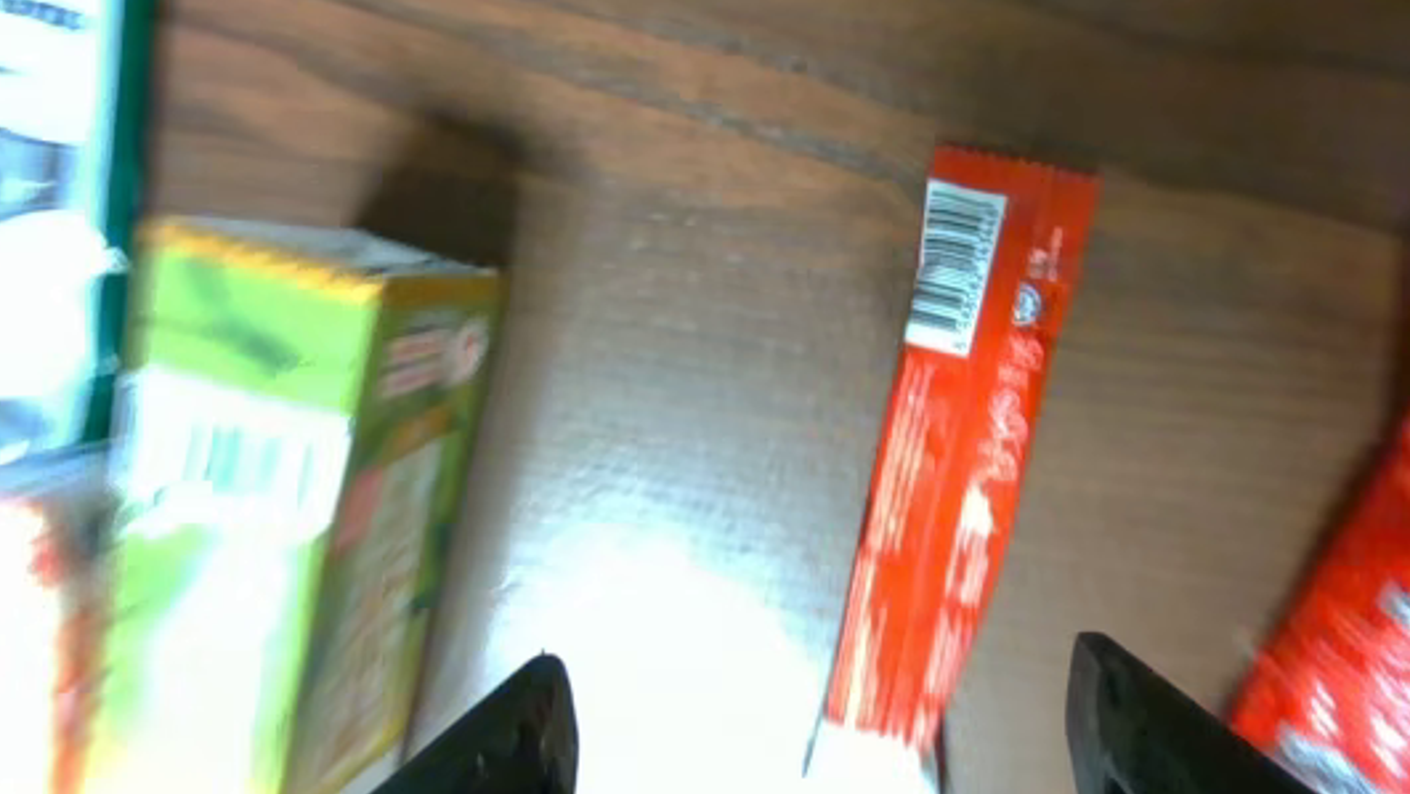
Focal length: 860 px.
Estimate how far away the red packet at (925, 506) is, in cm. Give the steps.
Physical span: about 2.9 cm
Opposite edges: (873, 495), (1010, 525)
Apparent span = sqrt((1010 - 873)^2 + (525 - 495)^2) = 140 px
Distance from the camera = focal length * physical span / apparent span = 860 * 2.9 / 140 = 17.8 cm
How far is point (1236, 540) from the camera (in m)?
0.18
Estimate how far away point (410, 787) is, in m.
0.07
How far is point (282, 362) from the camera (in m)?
0.13
